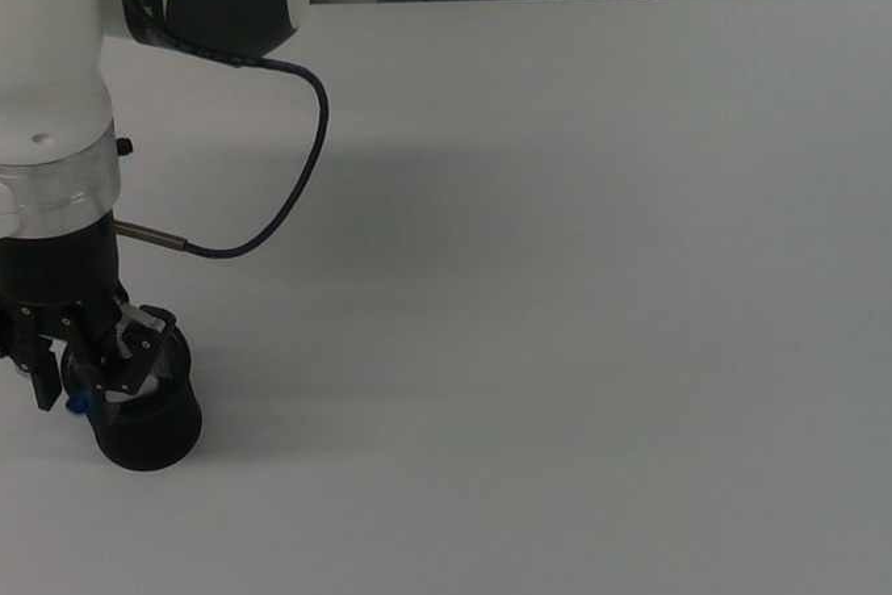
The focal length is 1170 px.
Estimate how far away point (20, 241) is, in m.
0.621
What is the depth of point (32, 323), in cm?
69.1
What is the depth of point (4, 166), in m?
0.568
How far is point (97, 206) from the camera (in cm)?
61.3
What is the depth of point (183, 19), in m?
0.586
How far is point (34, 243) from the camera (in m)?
0.621
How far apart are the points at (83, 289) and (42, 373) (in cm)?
11.7
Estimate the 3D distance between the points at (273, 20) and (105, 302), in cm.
18.8
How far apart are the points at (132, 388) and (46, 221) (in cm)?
14.7
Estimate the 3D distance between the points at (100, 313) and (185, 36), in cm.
16.8
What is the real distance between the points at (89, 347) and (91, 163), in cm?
14.3
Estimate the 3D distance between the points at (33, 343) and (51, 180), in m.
0.155
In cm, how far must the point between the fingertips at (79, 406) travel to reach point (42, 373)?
3.6
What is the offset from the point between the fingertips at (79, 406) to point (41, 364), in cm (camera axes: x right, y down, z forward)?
-1.6, -2.6, -3.0
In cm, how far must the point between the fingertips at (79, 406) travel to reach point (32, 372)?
4.4
